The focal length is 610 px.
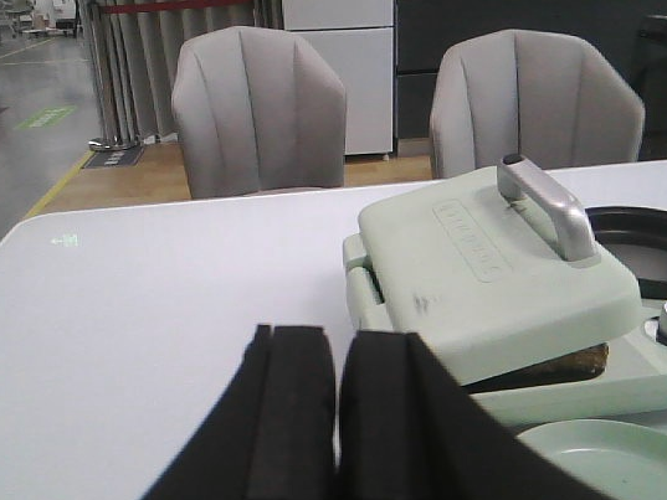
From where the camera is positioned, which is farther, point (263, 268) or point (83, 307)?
point (263, 268)

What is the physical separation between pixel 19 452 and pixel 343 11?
3.016 meters

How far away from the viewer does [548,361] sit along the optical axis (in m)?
0.425

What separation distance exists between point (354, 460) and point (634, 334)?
0.443m

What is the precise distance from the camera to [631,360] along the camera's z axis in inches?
17.24

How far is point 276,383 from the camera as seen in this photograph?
95 mm

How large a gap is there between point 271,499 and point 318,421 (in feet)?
0.053

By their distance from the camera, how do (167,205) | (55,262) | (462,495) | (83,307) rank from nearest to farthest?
(462,495) → (83,307) → (55,262) → (167,205)

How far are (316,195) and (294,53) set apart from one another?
0.912 metres

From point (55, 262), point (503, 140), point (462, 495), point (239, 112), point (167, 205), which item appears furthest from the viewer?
point (239, 112)

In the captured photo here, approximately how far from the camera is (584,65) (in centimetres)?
137.3

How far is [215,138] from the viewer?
168.3cm

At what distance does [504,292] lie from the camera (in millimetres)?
428

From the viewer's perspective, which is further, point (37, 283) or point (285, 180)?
point (285, 180)

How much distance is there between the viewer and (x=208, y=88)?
5.433 feet

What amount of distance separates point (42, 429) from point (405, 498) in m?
0.491

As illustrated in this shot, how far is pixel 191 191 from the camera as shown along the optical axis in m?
1.686

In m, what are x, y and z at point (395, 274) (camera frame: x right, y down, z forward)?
(0.050, 0.020, 0.488)

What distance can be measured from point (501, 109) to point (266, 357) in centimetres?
142.0

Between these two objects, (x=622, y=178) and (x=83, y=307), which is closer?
(x=83, y=307)

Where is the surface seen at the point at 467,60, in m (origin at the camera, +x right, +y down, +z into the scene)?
(0.308, -0.437, 1.385)

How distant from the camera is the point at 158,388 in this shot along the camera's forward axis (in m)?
0.534

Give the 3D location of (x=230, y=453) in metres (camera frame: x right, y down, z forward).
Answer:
(-0.013, 0.026, 0.079)
